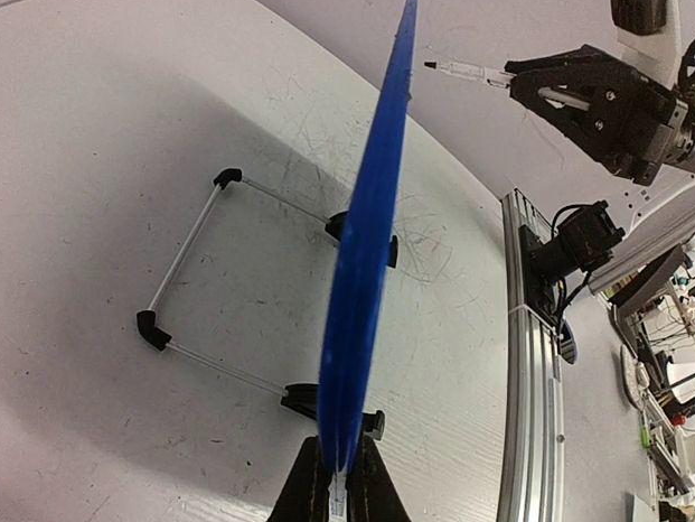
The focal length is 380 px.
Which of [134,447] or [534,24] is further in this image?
[534,24]

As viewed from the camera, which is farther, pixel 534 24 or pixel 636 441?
pixel 636 441

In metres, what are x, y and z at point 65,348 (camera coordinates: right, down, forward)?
(-0.155, 0.049, 0.166)

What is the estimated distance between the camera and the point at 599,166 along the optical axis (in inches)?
23.25

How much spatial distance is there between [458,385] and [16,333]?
0.353m

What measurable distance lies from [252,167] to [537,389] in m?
0.400

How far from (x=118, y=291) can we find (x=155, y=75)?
0.779ft

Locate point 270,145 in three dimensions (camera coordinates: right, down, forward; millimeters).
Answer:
(-77, -115, 362)

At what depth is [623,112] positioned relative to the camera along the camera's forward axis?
0.183 metres

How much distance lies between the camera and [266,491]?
194mm

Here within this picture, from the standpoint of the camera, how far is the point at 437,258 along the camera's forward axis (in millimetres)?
433

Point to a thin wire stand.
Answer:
(152,331)

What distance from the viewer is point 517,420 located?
35.7cm

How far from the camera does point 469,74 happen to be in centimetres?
19.9

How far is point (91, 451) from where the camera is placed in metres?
0.149

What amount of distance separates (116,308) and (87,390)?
0.053m

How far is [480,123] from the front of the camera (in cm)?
60.8

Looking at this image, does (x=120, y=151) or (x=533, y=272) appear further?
(x=533, y=272)
